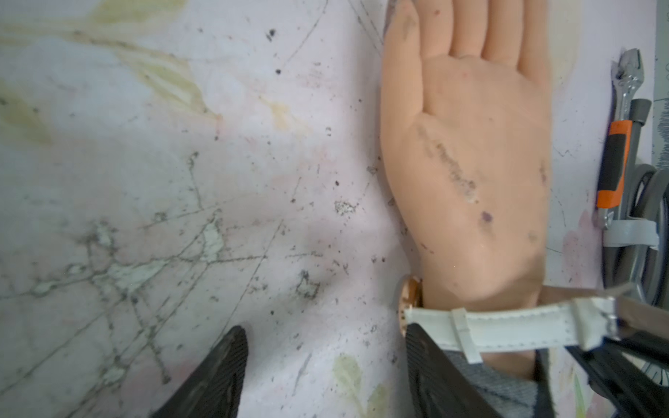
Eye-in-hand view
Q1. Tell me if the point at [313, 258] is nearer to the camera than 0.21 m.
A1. yes

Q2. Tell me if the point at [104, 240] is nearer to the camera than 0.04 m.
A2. no

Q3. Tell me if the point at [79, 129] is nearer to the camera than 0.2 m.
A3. yes

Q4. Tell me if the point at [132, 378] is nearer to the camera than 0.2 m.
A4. yes

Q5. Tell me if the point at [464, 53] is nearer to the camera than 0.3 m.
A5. yes

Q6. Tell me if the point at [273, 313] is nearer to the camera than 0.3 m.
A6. yes

